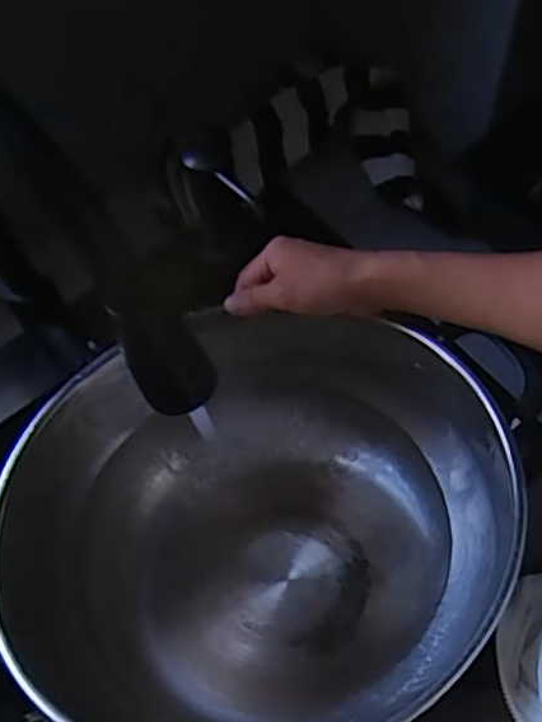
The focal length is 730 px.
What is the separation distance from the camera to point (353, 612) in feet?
1.71

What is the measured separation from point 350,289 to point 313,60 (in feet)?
1.58

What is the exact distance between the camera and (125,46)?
804 millimetres

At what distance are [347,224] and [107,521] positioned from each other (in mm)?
433

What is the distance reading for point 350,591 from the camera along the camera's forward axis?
53.0cm

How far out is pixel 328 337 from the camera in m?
0.60

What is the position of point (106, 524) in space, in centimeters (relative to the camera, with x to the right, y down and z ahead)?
(-12.7, 12.8, 57.3)

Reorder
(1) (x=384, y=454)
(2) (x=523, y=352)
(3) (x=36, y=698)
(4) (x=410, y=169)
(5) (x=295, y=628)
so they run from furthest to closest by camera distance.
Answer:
(4) (x=410, y=169), (1) (x=384, y=454), (5) (x=295, y=628), (2) (x=523, y=352), (3) (x=36, y=698)

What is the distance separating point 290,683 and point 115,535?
7.07 inches

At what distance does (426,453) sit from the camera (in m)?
0.56

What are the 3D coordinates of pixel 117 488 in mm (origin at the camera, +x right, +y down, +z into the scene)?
(-119, 101, 580)

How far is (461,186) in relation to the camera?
0.78 meters

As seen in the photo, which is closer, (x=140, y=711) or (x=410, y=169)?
(x=140, y=711)

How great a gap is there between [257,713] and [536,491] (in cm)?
34.0

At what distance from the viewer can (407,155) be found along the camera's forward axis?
2.647 feet

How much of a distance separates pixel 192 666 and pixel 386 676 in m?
0.14

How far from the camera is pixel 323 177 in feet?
2.73

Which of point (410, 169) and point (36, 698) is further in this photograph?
point (410, 169)

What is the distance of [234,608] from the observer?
0.54 m

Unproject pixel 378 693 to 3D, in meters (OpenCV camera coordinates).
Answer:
(0.073, 0.230, 0.474)

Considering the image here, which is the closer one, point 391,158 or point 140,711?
point 140,711

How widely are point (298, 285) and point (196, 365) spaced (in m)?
0.09

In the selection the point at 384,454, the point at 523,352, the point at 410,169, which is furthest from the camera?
the point at 410,169
